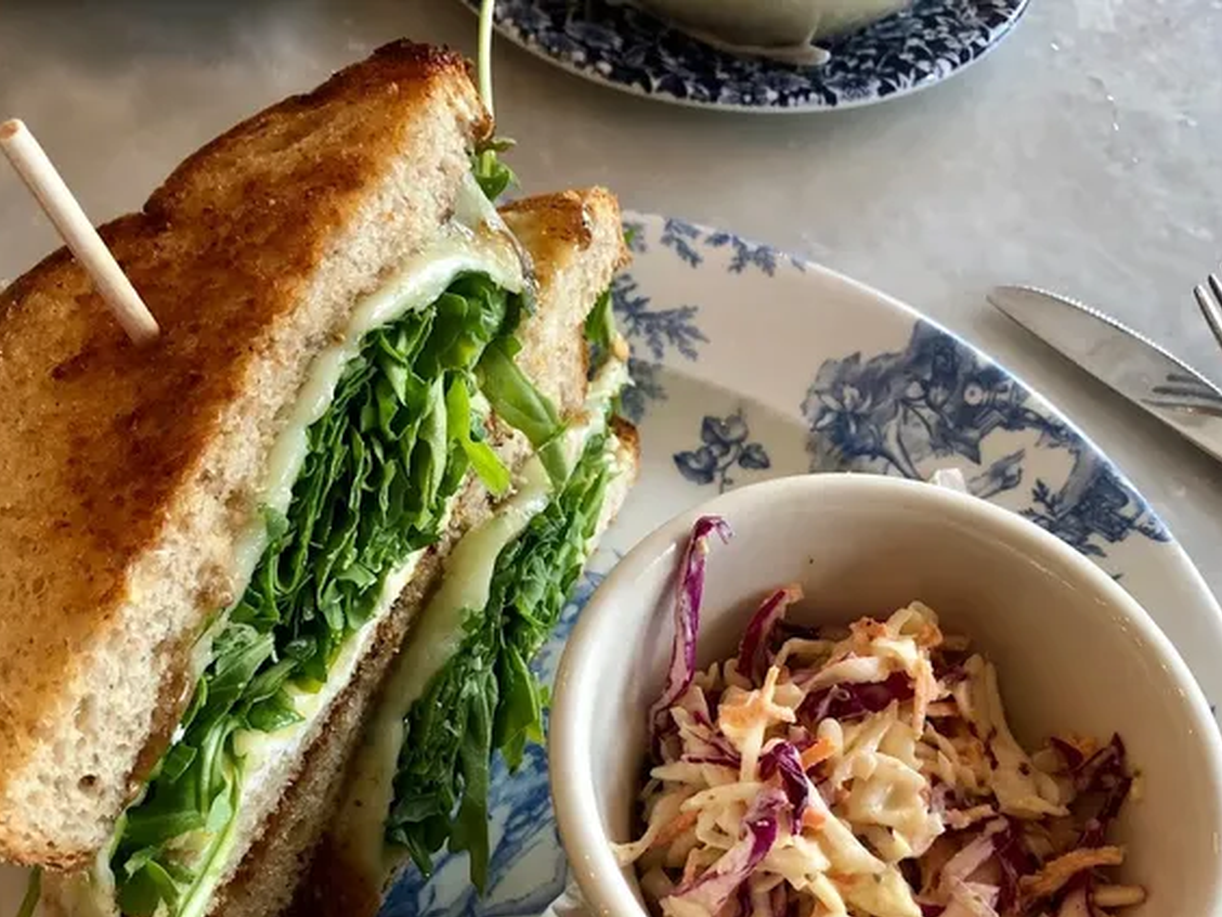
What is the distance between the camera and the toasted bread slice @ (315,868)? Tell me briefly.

Depth: 280 millimetres.

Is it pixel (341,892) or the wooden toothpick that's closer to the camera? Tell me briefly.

The wooden toothpick, by the look of it.

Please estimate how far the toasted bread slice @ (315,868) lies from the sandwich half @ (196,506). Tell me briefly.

About 69 millimetres.

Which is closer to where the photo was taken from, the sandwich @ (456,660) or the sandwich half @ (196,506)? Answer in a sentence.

The sandwich half is the nearer one.

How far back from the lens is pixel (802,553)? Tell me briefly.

Roughly 257 millimetres from the viewpoint.

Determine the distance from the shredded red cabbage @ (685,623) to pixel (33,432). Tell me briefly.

94 millimetres

